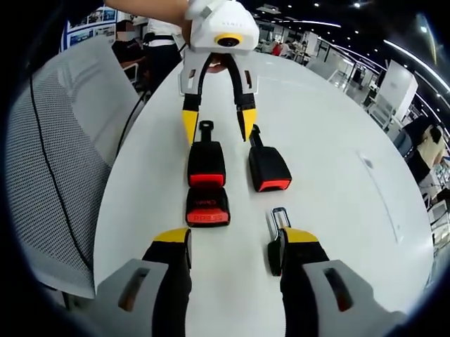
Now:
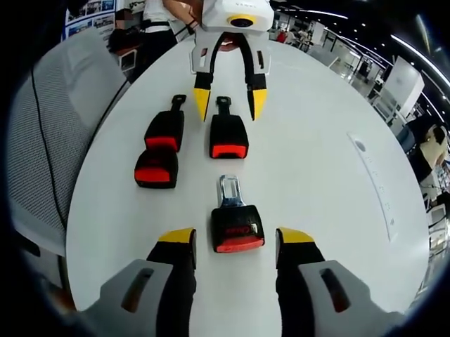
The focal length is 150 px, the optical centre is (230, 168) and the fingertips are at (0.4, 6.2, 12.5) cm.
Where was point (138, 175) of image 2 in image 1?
[190, 217]
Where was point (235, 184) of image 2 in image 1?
[283, 216]
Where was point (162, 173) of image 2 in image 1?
[219, 213]
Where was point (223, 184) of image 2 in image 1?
[276, 217]
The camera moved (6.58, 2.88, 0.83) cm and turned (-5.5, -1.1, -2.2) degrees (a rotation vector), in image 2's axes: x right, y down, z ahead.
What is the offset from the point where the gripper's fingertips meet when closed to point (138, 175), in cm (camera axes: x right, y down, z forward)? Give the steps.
In image 1: (190, 217)
Lens distortion: too large to triangulate
Depth by eye: about 15.0 cm
Right of the camera: about -10.7 cm
Down from the camera: about 0.7 cm
From the fingertips = (right, down, depth) - fingertips = (-10.7, 0.7, 15.0) - (0.4, 6.2, 12.5) = (-11.1, -5.5, 2.5) cm
Between the fingers? no
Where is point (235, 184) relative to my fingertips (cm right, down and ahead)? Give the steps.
In image 1: (283, 216)
Lens distortion: too large to triangulate
Depth by eye: about 18.2 cm
Right of the camera = (x - centre x) * depth / focal length = (235 - 230) * 18.2 / 150 = 0.6 cm
Down from the camera = (y - centre y) * depth / focal length = (184 - 168) * 18.2 / 150 = 1.9 cm
From the fingertips = (right, down, depth) - fingertips = (0.6, 1.9, 18.2) - (0.4, 6.2, 12.5) = (0.2, -4.3, 5.7) cm
Between the fingers? no
